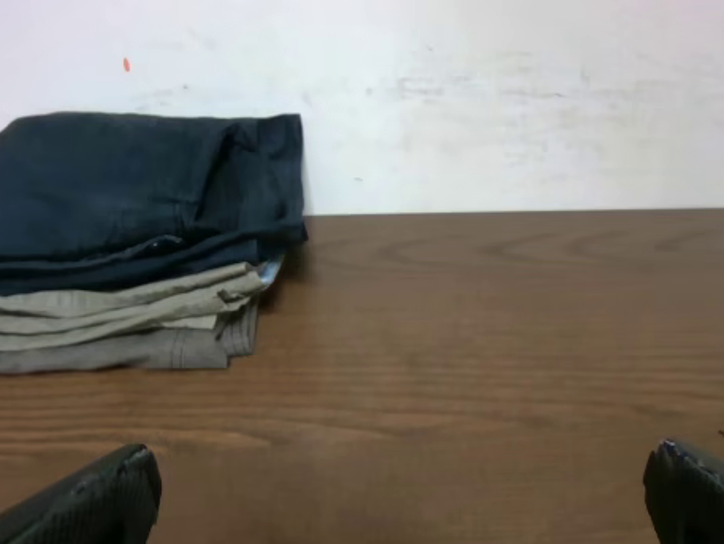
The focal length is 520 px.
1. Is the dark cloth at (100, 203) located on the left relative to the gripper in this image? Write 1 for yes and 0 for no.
1
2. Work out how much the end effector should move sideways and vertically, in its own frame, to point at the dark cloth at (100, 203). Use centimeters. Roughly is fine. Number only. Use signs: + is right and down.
-25, 5
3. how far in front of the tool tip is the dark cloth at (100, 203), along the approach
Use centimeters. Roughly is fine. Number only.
33
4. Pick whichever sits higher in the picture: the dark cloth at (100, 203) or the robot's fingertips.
the dark cloth at (100, 203)
